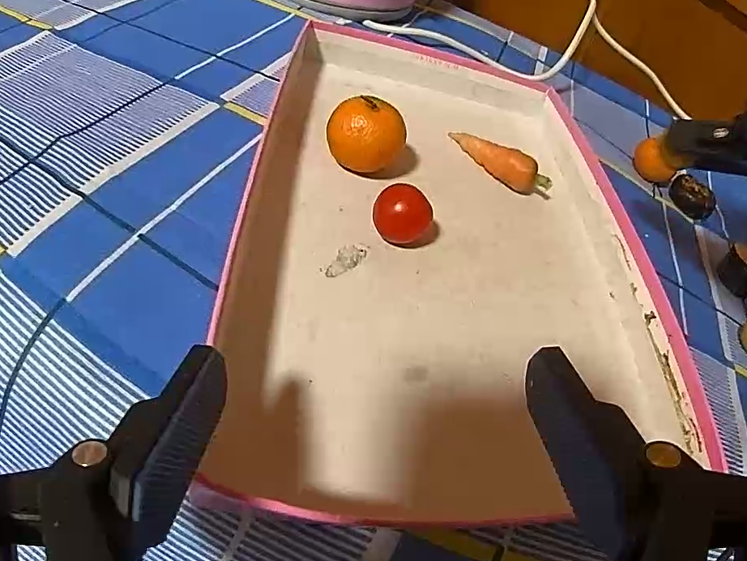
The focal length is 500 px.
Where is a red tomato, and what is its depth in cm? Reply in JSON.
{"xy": [402, 215], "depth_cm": 21.2}
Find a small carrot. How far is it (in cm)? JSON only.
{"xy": [498, 162], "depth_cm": 28.1}
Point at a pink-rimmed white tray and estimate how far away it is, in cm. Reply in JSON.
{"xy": [580, 152], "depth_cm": 29.6}
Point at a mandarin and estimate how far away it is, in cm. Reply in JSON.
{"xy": [367, 131], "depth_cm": 23.6}
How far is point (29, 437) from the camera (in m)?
0.13
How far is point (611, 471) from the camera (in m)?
0.07
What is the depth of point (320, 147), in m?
0.26
